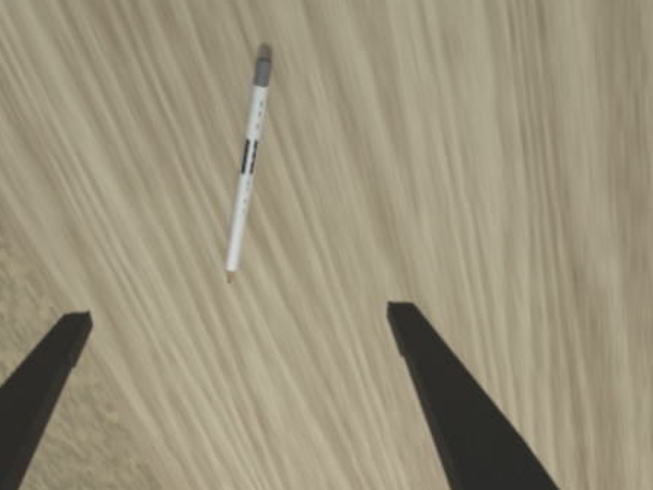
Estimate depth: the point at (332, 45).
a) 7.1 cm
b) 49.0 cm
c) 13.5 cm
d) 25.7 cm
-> d)
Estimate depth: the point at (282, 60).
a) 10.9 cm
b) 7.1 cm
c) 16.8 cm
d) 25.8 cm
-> d)
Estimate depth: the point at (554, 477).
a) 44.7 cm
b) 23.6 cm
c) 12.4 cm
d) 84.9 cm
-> a)
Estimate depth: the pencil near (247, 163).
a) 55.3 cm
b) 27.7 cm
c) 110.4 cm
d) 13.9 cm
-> b)
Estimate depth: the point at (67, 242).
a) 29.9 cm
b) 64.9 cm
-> a)
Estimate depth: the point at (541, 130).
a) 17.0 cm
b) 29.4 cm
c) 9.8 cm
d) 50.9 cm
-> b)
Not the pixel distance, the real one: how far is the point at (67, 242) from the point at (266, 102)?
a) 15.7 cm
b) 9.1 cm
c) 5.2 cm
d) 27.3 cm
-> a)
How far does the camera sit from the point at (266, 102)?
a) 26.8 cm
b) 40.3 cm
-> a)
